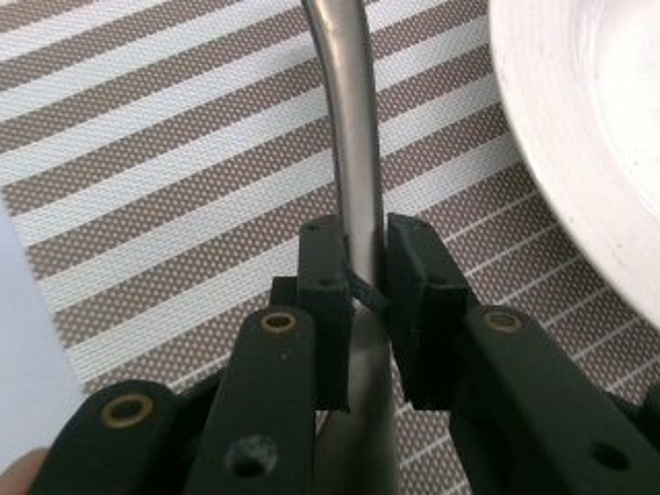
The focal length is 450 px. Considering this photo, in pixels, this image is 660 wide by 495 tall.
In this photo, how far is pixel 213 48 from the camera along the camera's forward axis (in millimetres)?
157

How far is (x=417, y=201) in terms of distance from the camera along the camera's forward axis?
0.15 m

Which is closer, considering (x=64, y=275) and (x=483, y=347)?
(x=483, y=347)

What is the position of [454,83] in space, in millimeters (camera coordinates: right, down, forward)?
(45, -59, 161)

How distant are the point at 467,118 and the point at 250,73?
78mm

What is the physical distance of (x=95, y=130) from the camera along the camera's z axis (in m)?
0.15

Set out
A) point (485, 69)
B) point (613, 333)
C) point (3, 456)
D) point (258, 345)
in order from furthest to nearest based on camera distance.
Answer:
point (485, 69)
point (613, 333)
point (3, 456)
point (258, 345)

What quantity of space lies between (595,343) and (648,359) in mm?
17

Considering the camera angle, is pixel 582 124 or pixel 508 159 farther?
pixel 508 159

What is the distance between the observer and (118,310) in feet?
0.43

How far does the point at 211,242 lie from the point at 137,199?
0.03 metres

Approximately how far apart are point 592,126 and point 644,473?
0.363 ft

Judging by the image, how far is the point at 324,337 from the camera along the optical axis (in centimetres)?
7.8

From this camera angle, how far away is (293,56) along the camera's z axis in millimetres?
159

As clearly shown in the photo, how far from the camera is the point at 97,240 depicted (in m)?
0.14

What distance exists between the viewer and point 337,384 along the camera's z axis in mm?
81

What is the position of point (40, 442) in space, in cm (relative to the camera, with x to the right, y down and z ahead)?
(-8.1, 5.4, 12.1)
